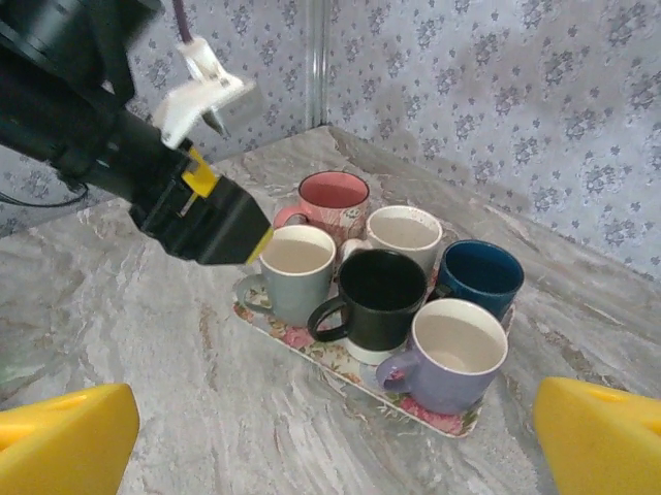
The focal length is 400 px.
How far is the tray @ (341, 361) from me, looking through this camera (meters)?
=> 0.442 meters
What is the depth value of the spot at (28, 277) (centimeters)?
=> 52.2 centimeters
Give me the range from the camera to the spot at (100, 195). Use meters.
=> 0.697 meters
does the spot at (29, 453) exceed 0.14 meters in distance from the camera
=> no
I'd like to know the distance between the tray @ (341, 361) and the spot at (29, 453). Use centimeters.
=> 39.5 centimeters
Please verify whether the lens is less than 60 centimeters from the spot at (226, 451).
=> yes
